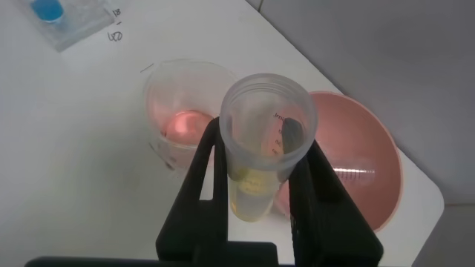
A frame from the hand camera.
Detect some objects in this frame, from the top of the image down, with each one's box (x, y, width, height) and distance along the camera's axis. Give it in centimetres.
clear plastic bag: [16, 0, 98, 52]; 28.7 cm
pink bowl: [275, 92, 127, 139]; 28.0 cm

